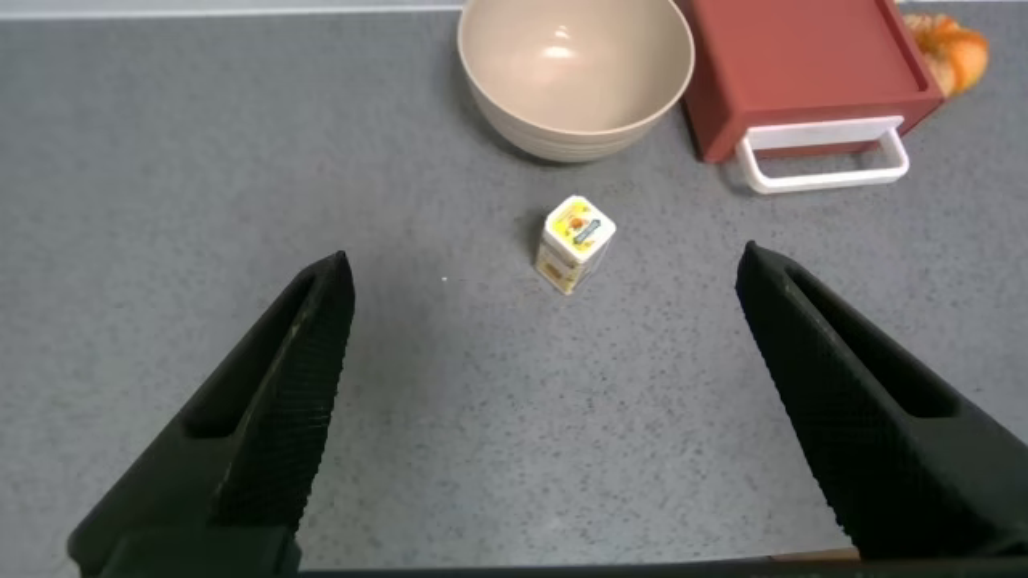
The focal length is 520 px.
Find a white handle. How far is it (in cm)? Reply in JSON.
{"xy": [861, 129], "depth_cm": 47.1}
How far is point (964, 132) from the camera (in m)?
0.536
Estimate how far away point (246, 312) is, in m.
0.433
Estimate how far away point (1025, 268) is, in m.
0.480
